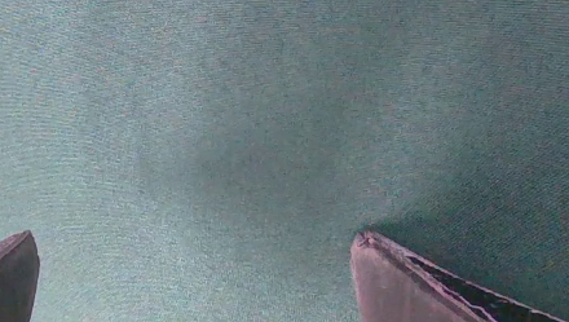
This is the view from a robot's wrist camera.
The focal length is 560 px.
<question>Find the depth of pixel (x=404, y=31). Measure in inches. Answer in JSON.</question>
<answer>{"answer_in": 5.1}</answer>
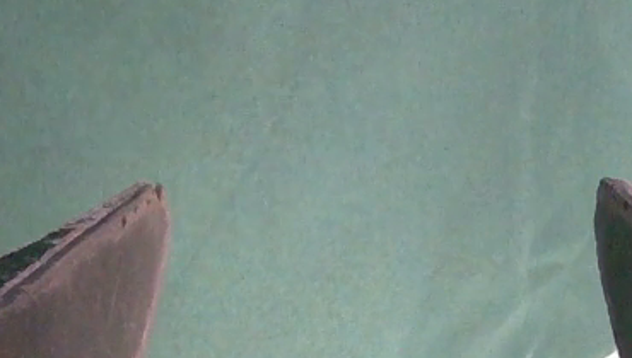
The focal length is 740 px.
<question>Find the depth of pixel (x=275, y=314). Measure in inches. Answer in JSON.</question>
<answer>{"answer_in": 9.8}</answer>
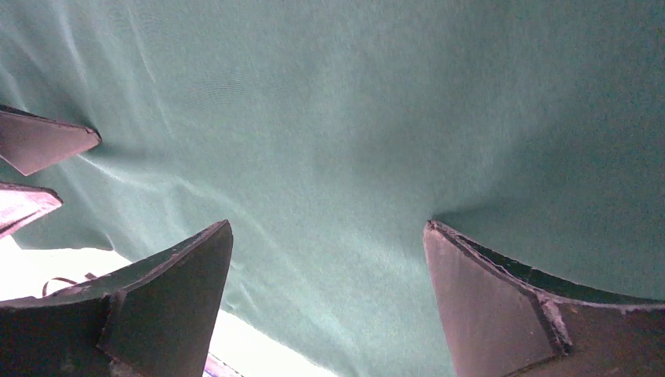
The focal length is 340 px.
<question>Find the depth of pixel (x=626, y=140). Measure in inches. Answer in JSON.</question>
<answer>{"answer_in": 3.8}</answer>
